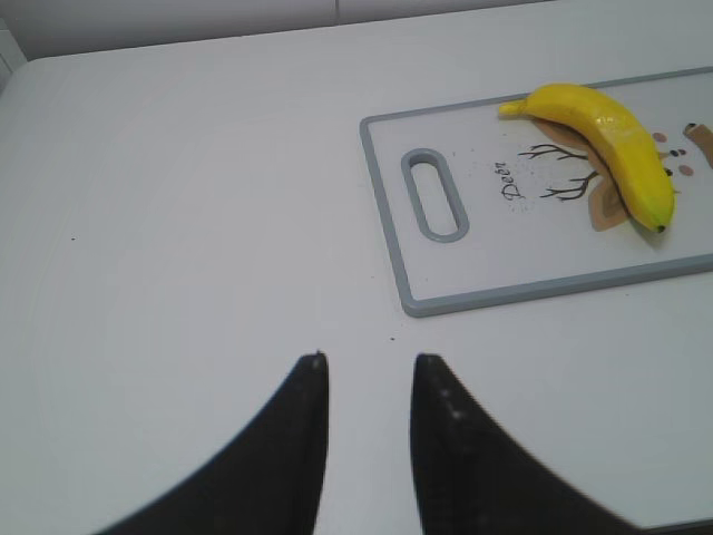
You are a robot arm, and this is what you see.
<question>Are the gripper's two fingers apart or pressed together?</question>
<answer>Apart</answer>
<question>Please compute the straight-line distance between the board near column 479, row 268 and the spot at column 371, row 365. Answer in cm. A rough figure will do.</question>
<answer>11 centimeters.</answer>
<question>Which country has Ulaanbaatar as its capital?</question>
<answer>Ulaanbaatar is the capital of Mongolia.</answer>
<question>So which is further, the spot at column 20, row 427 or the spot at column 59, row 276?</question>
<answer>The spot at column 59, row 276.</answer>
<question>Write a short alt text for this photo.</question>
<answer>A yellow banana lies on a grey-edged cutting board with a deer design, on a white table in front of a dark gripper.</answer>
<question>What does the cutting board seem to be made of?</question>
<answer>It seems to be made of plastic.</answer>
